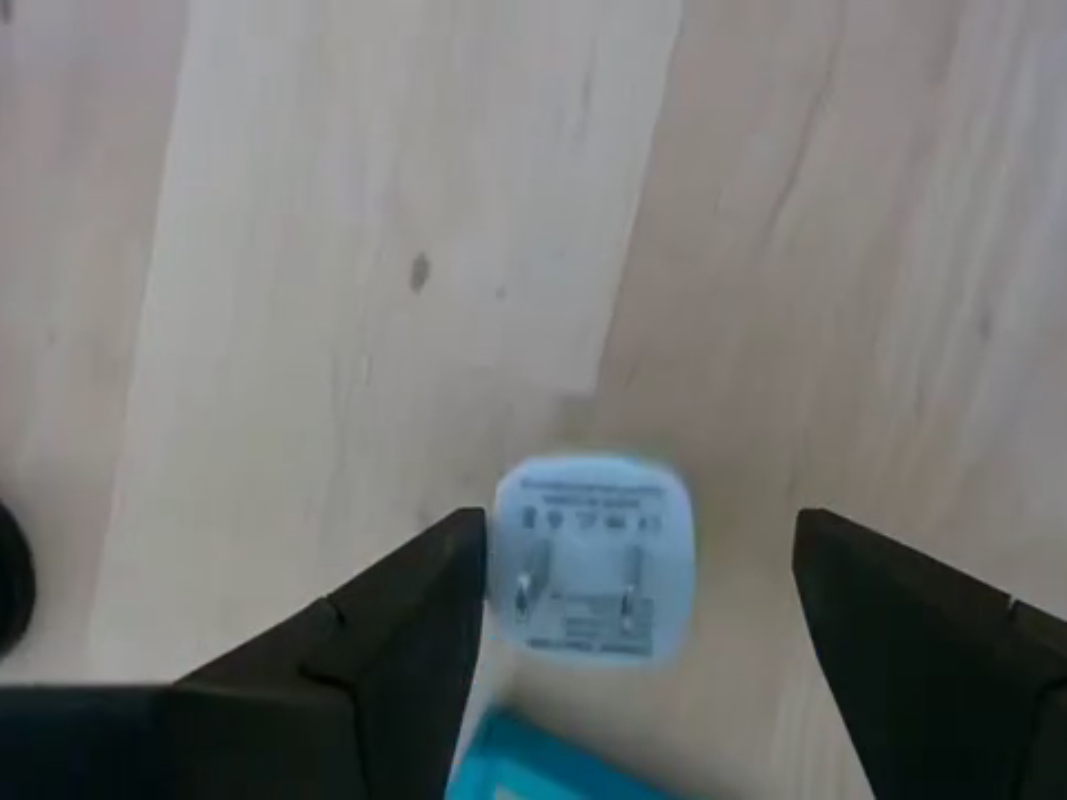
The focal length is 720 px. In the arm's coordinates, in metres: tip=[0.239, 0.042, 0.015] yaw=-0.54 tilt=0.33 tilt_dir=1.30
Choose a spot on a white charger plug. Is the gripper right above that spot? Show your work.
White charger plug: at (590, 563)
Going straight down, the gripper lands at: (639, 534)
Offset right in the image ≈ -0.007 m
Offset up in the image ≈ -0.002 m
Image right, in the arm's axes = (cos(yaw), sin(yaw)) = (cos(-0.54), sin(-0.54)) = (0.858, -0.514)
Image up, in the arm's axes = (-sin(yaw), cos(yaw)) = (0.514, 0.858)
Move = offset right × image right + offset up × image up = -0.007 × (0.858, -0.514) + (-0.002) × (0.514, 0.858) = (-0.007, 0.002) m
Target = tip + move = (0.239, 0.042) + (-0.007, 0.002) = (0.232, 0.044) m
Length of the move = √((-0.007)² + 0.002²) = 0.007 m
Lined up (within 0.02 m)? 0.007 < 0.02, so yes
